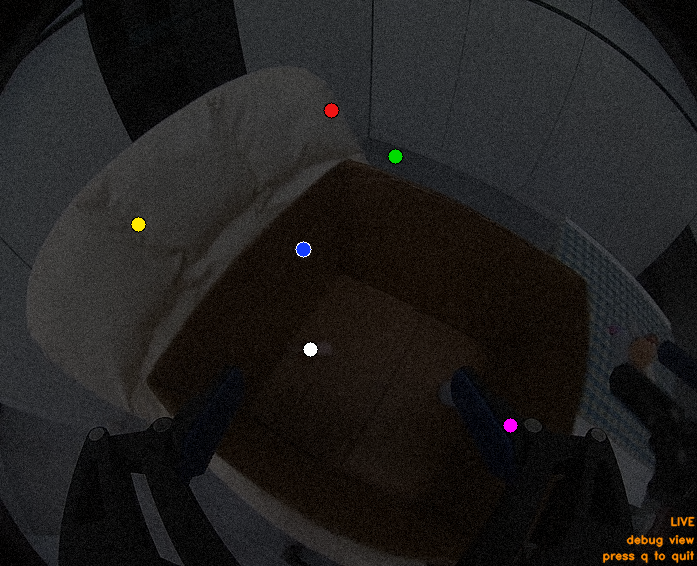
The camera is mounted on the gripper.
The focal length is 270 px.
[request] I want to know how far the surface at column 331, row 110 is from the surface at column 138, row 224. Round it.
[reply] 12 inches
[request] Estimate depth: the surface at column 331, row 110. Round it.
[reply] 13 inches
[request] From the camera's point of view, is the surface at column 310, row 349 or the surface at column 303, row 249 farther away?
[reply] the surface at column 310, row 349
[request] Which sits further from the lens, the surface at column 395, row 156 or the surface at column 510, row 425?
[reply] the surface at column 395, row 156
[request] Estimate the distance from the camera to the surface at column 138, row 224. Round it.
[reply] 9 inches
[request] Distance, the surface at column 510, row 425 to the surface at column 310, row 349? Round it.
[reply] 13 inches
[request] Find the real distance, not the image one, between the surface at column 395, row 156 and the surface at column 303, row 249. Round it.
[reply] 51 inches
